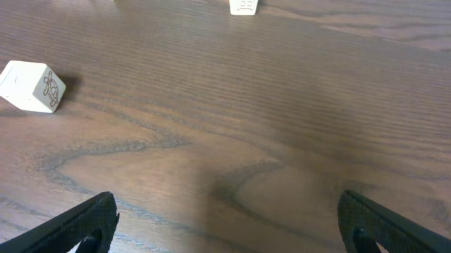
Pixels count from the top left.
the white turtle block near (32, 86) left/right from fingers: 5.8 inches left.
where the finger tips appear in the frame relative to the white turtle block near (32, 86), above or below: Below.
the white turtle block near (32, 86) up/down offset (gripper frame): 1.0 inches up.
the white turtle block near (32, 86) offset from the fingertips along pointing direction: 3.9 inches.
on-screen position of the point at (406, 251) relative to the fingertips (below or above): Below.
